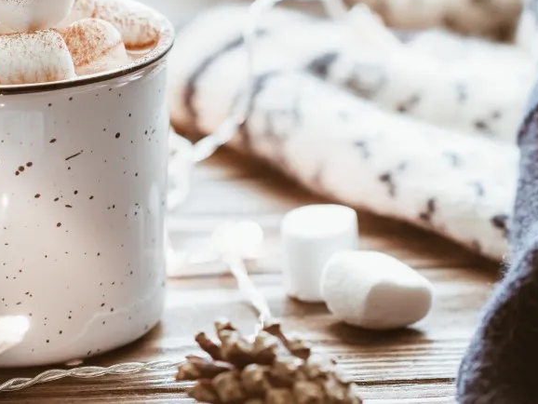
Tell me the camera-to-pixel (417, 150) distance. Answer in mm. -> 548 mm
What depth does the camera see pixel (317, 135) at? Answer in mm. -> 571 mm
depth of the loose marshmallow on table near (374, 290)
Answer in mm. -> 468 mm
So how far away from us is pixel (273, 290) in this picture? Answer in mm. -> 507 mm
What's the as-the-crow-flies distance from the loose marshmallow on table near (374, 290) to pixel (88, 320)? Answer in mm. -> 79 mm
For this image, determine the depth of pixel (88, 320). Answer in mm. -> 454 mm
